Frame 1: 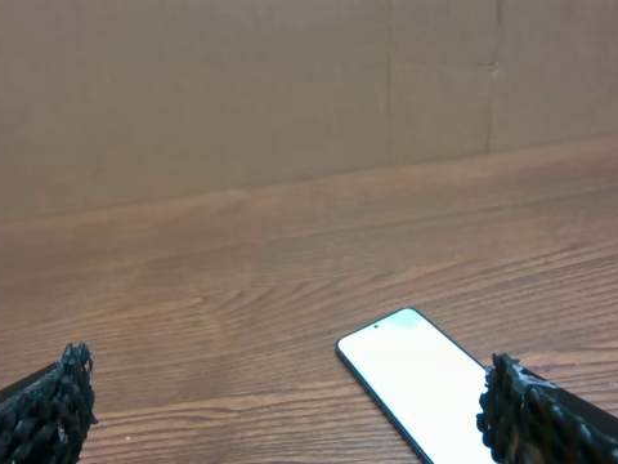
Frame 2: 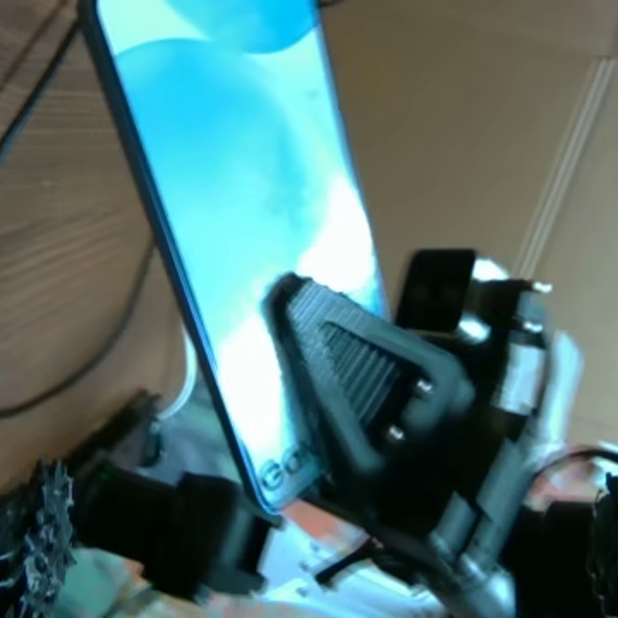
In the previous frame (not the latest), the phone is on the right.
